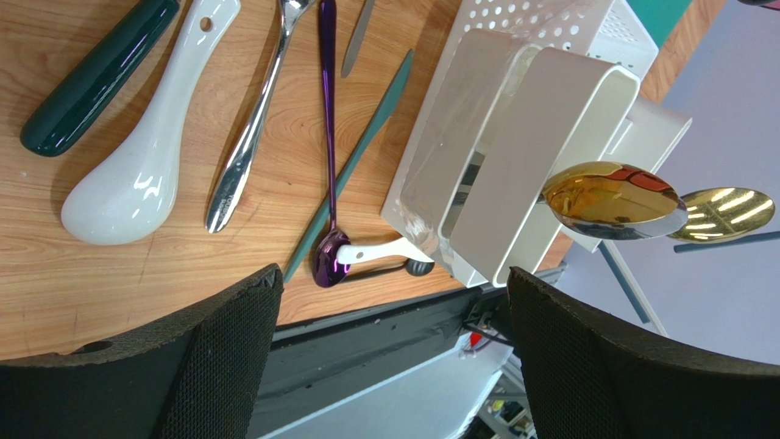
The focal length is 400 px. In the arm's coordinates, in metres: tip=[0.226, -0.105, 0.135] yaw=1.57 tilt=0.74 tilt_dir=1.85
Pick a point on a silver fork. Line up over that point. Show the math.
Silver fork: pixel (247, 147)
Where the gripper would land: (247, 148)
Error right in the picture ≈ 0.000 m
Error up in the picture ≈ 0.000 m
Picture right, in the arm's axes = (cos(yaw), sin(yaw)) = (cos(1.57), sin(1.57)) = (0.001, 1.000)
Picture up, in the arm's axes = (-sin(yaw), cos(yaw)) = (-1.000, 0.001)
Move = error right × picture right + error up × picture up = 0.000 × (0.001, 1.000) + 0.000 × (-1.000, 0.001) = (0.000, 0.000) m
New position = tip + move = (0.226, -0.105) + (0.000, 0.000) = (0.226, -0.105) m
Distance to move = √(0.000² + 0.000²) = 0.000 m
Lined up before the move (within 0.02 m)? 0.000 < 0.02, so yes
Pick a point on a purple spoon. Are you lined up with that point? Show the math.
Purple spoon: pixel (328, 138)
Where the gripper would land: (247, 148)
Error right in the picture ≈ 0.054 m
Error up in the picture ≈ -0.012 m, ignoring height (the point only appears above the landing spot because of the viewpoint)
Picture right, in the arm's axes = (cos(yaw), sin(yaw)) = (cos(1.57), sin(1.57)) = (0.001, 1.000)
Picture up, in the arm's axes = (-sin(yaw), cos(yaw)) = (-1.000, 0.001)
Move = error right × picture right + error up × picture up = 0.054 × (0.001, 1.000) + (-0.012) × (-1.000, 0.001) = (0.012, 0.054) m
New position = tip + move = (0.226, -0.105) + (0.012, 0.054) = (0.238, -0.051) m
Distance to move = √(0.012² + 0.054²) = 0.055 m
Lined up (within 0.02 m)? 0.055 ≥ 0.02, so no
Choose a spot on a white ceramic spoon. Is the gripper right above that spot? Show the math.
White ceramic spoon: pixel (137, 174)
Where the gripper would land: (247, 148)
Error right in the picture ≈ -0.056 m
Error up in the picture ≈ 0.011 m, ignoring height (the point only appears below the landing spot because of the viewpoint)
Picture right, in the arm's axes = (cos(yaw), sin(yaw)) = (cos(1.57), sin(1.57)) = (0.001, 1.000)
Picture up, in the arm's axes = (-sin(yaw), cos(yaw)) = (-1.000, 0.001)
Move = error right × picture right + error up × picture up = -0.056 × (0.001, 1.000) + 0.011 × (-1.000, 0.001) = (-0.011, -0.056) m
New position = tip + move = (0.226, -0.105) + (-0.011, -0.056) = (0.215, -0.161) m
Distance to move = √((-0.011)² + (-0.056)²) = 0.057 m
Lined up (within 0.02 m)? 0.057 ≥ 0.02, so no
